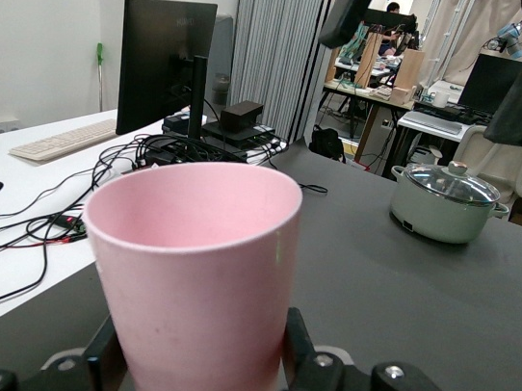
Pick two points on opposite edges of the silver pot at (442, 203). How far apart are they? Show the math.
Real size: about 21.4 cm
Opposite edges: (450, 163), (450, 242)
Size in the image = 242 - 163 = 79 px
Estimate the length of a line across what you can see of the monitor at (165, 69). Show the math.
Real size: about 30.4 cm
Opposite edges: (163, 118), (170, 1)
Size in the image = sqrt((170 - 163)^2 + (118 - 1)^2) = 117 px
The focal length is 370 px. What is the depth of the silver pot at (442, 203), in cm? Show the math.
Distance = focal length * real size / size in the image = 370 * 21.4 / 79 = 100.2 cm
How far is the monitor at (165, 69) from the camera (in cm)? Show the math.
Distance = focal length * real size / size in the image = 370 * 30.4 / 117 = 96.1 cm
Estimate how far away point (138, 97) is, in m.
0.941
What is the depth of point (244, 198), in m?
0.152
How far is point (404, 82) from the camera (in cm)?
247.6
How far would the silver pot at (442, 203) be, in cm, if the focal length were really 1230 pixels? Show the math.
Distance = focal length * real size / size in the image = 1230 * 21.4 / 79 = 333.2 cm
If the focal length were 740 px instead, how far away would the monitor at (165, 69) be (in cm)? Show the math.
Distance = focal length * real size / size in the image = 740 * 30.4 / 117 = 192.3 cm
